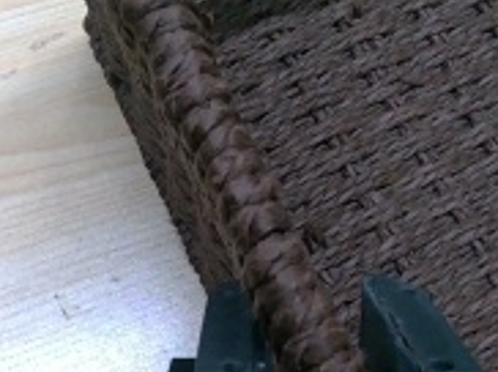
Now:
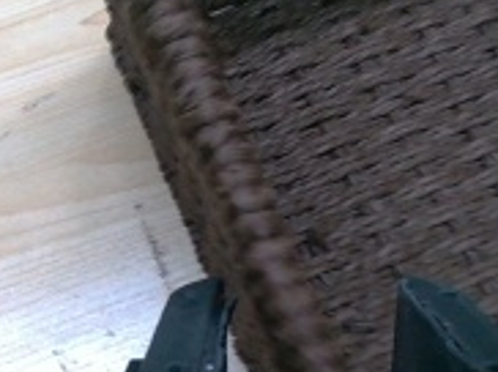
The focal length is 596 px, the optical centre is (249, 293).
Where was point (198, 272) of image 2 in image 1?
hidden
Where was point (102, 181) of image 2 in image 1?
[111, 124]
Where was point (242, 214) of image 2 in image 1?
moved
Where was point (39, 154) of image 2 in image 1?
[46, 94]
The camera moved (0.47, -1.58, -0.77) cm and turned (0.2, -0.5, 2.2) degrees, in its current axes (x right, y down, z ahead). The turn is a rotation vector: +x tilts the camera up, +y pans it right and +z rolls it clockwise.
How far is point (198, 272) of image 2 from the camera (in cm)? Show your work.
In image 1: hidden, so can't triangulate
Depth by eye ≈ 20.7 cm
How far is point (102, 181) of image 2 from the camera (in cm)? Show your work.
In image 1: (111, 124)
Lens distortion: small
Corrected for the turn = (111, 124) rotated by (-0.2, 0.5, -2.2) degrees = (110, 132)
Parallax in y = 132 - 181 = -49 px
Pixels from centre = 132 - 293 = -161 px
Depth = (focal length * move down - pixels from centre * move ahead) / parallax = (596 * (-1.58) - (-161) * (-0.77)) / (-49) = (-941.68 - 123.97) / (-49) = -1065.65 / (-49) = 21.7 cm
